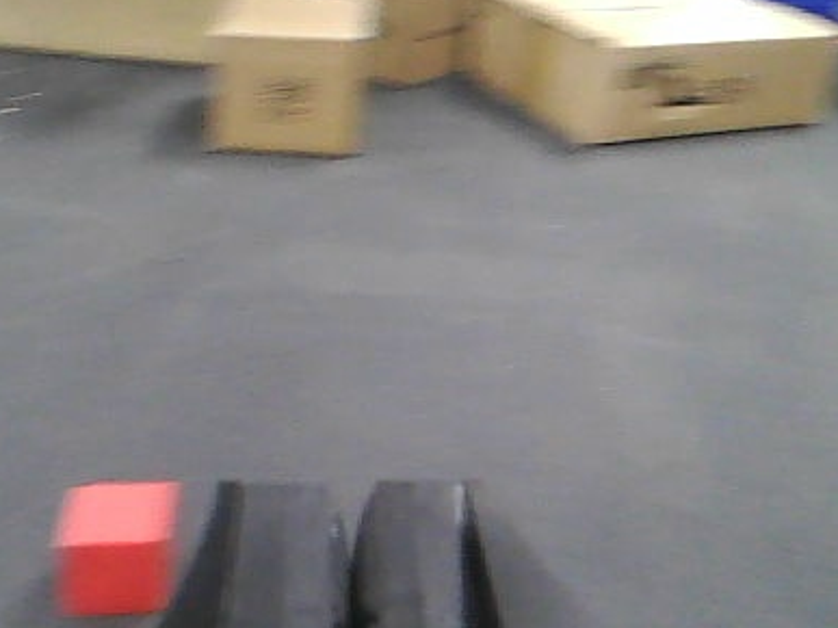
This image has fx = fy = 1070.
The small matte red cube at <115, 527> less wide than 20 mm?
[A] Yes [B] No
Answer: [B]
